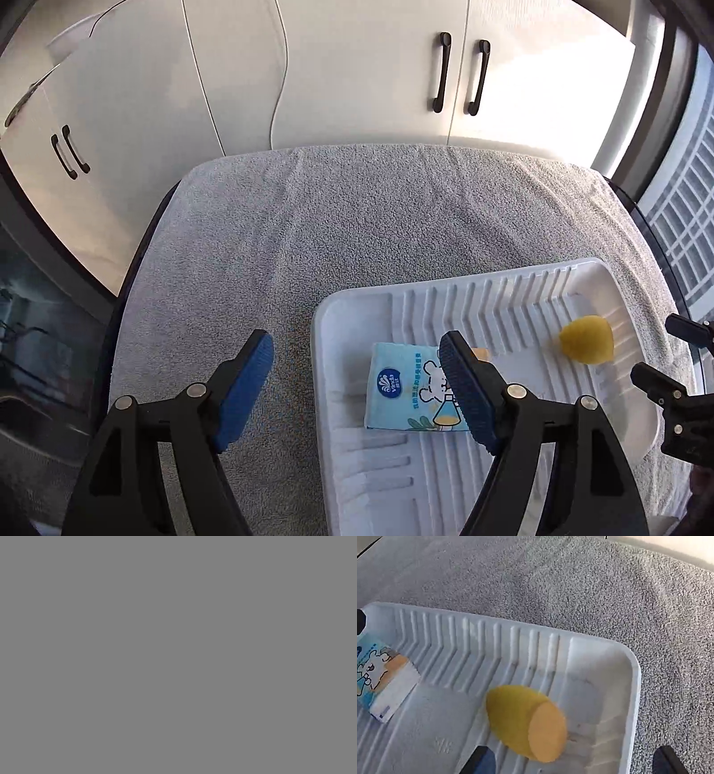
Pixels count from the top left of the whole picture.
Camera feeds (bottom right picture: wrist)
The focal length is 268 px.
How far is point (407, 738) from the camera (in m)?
0.169
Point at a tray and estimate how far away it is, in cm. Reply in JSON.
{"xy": [629, 692], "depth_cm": 16.7}
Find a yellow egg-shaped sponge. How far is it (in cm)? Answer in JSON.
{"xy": [524, 722], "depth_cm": 14.4}
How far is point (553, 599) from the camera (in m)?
0.253
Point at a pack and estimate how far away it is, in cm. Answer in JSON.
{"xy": [374, 679], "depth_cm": 16.2}
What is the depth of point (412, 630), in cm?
21.0
